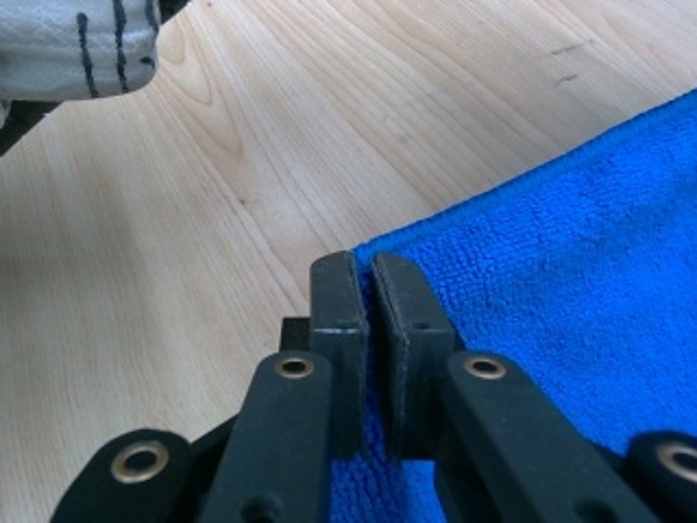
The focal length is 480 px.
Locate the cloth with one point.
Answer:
[624,249]

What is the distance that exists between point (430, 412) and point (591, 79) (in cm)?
24.2

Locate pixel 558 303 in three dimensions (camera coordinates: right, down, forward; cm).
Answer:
(7.2, 1.5, 16.7)

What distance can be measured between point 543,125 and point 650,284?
0.313 ft

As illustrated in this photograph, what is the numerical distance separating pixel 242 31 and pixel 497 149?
159 millimetres

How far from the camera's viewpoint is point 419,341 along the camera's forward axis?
3.00 inches

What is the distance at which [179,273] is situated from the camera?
17.7 centimetres

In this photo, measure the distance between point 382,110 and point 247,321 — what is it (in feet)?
0.421

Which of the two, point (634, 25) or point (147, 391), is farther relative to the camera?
point (634, 25)

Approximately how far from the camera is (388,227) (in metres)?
0.193

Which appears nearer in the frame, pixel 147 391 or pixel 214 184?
pixel 147 391

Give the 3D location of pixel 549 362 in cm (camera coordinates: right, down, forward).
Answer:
(6.4, 3.2, 15.5)

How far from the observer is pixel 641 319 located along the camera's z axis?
6.59 inches

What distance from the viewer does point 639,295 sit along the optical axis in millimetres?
171

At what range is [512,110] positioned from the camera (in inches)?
9.36

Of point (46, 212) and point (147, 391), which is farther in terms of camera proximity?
point (46, 212)

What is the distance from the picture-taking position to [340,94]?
240mm

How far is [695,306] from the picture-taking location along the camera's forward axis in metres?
0.171
